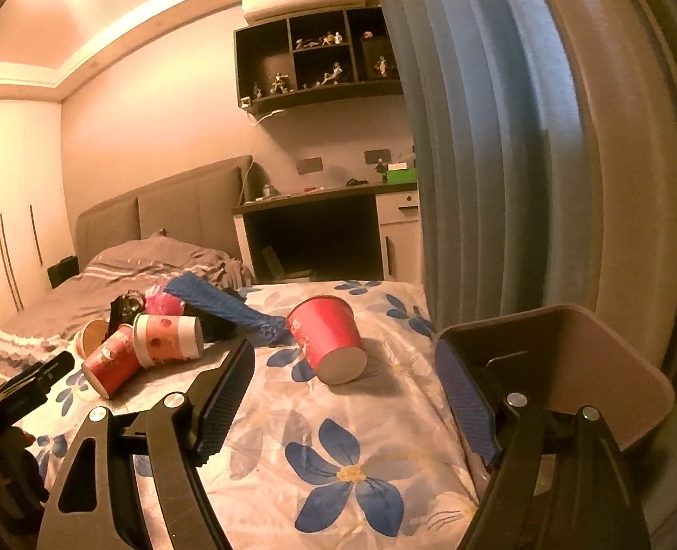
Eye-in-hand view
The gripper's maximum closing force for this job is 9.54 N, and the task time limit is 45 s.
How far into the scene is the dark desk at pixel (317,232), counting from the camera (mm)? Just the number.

1663

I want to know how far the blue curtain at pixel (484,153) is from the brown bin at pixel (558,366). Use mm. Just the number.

522

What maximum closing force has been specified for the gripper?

The specified maximum closing force is 9.54 N.

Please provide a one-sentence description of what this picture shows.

The picture shows a bedroom in which gripper jaws extend over a floral-patterned surface holding paper cups and other items, with a bin to the right and a bed and desk in the background.

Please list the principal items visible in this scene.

Paper cups, blue cloth-like item, bin, bed, desk, wall shelf, curtains, gripper jaws.

